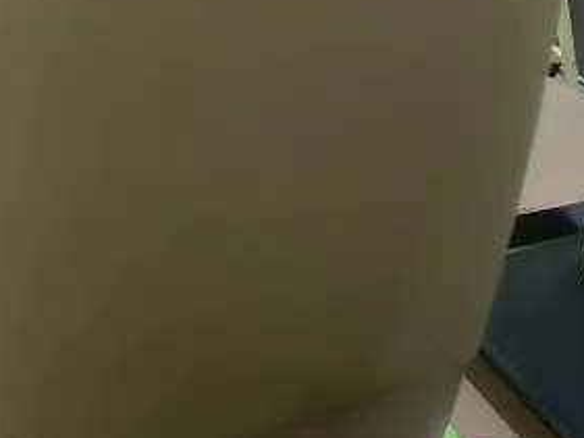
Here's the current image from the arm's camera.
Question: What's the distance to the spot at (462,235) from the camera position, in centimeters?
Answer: Roughly 6.8 centimeters

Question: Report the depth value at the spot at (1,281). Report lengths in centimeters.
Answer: Roughly 6.1 centimeters

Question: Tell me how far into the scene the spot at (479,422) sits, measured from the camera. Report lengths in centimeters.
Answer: Roughly 25.8 centimeters

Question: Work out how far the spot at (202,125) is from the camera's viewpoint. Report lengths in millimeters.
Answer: Roughly 52 millimeters

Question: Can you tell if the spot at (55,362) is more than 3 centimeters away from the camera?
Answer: Yes

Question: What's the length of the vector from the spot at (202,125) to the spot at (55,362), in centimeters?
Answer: Roughly 2.8 centimeters

